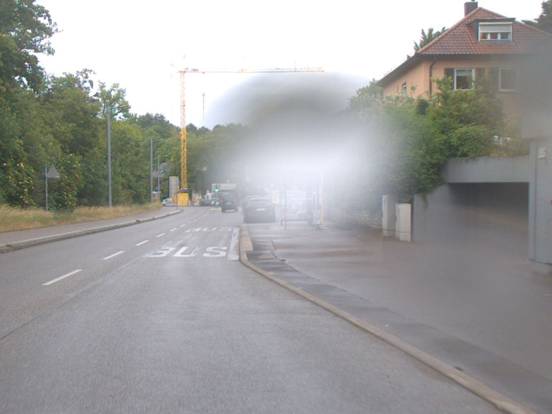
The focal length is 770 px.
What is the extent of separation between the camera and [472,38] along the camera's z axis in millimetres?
44120

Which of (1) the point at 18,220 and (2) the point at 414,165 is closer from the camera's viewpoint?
(2) the point at 414,165

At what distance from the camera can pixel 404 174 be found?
23.6 metres

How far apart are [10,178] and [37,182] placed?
9.83 ft

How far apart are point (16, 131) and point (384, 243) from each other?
24.9m

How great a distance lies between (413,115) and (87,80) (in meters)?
58.6

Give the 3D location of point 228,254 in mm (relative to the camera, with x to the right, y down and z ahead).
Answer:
(-1225, 1170, 19830)

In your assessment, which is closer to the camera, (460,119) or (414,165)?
(414,165)

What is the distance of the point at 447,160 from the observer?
24.6 m

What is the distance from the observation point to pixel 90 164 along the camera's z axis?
62361 millimetres

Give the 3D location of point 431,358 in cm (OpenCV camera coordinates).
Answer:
(146, 136, 742)

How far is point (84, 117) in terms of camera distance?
6408 cm

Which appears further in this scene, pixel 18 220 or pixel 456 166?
pixel 18 220

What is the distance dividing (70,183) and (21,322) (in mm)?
42855

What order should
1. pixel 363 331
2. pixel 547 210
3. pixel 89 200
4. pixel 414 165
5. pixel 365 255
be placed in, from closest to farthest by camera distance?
pixel 363 331 < pixel 547 210 < pixel 365 255 < pixel 414 165 < pixel 89 200

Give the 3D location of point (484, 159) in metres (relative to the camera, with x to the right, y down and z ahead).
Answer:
(6.20, -1.34, 23.55)

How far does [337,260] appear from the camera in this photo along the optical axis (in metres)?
17.1

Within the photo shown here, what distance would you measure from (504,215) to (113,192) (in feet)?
174

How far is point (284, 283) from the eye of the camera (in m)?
13.3

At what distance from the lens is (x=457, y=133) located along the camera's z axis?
24187mm

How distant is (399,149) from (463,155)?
204 centimetres

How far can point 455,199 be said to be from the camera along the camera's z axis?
81.4 ft

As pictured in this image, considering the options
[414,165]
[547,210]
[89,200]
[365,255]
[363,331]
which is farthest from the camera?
[89,200]
